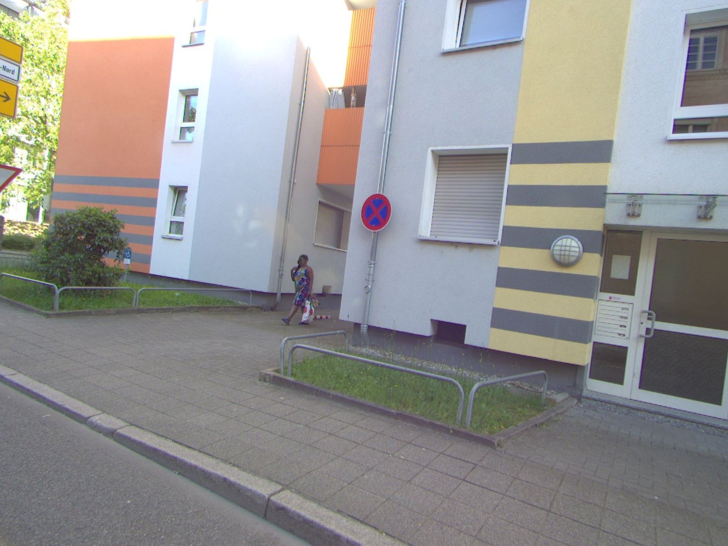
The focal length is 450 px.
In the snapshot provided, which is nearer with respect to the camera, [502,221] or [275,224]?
[502,221]

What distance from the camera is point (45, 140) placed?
3359 centimetres

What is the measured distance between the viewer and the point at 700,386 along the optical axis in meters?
5.26

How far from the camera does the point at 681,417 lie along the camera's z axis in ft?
16.5

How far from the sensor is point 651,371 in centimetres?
554

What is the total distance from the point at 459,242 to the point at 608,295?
2.09 meters

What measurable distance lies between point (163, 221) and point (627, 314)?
12685 mm

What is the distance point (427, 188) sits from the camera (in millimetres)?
6939

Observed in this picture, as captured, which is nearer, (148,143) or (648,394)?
(648,394)

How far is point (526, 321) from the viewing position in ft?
19.6

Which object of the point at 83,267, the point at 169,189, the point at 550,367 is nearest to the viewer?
the point at 550,367

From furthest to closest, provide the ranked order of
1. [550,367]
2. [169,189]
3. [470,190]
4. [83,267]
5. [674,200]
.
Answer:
[169,189] → [83,267] → [470,190] → [550,367] → [674,200]

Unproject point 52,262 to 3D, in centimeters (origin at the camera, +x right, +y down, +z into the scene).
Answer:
(-631, -19, 935)

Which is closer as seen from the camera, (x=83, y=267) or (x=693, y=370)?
(x=693, y=370)

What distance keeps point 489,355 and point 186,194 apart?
440 inches

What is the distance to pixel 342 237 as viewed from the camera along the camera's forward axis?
15.6m

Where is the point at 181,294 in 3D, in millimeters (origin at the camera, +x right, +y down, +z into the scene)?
(-4642, 531, 11611)

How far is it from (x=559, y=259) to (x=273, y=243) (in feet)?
26.0

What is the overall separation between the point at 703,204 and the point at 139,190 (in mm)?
14500

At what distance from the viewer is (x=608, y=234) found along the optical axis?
590cm

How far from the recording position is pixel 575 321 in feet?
18.5

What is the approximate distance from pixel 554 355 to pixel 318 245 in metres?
9.66

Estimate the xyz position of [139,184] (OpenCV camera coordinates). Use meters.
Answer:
(-7.01, -2.67, 14.42)
